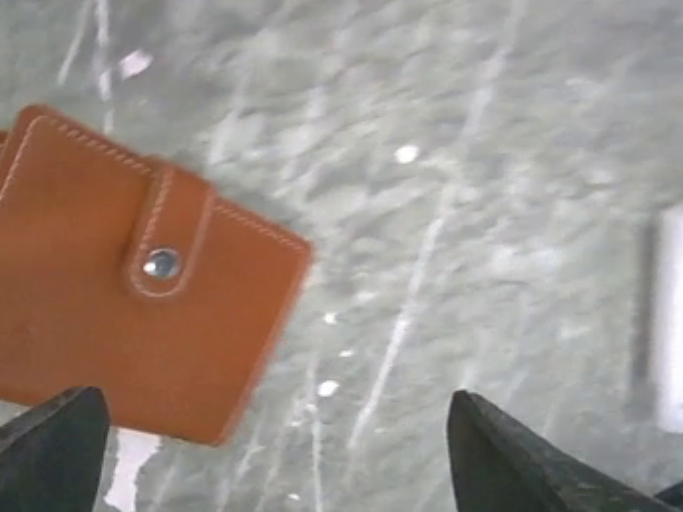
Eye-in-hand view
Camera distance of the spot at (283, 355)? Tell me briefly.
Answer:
I'd say 28.7 centimetres.
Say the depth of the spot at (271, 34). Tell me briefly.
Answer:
The spot at (271, 34) sits about 25.4 centimetres away.
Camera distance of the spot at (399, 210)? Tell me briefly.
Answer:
It's 30.4 centimetres away.
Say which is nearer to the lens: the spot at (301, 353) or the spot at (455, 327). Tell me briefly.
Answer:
It looks like the spot at (301, 353) is nearer.
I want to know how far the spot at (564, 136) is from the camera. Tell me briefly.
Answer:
The camera is 35.3 centimetres from the spot at (564, 136).
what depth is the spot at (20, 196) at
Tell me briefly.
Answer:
I'd say 20.2 centimetres.
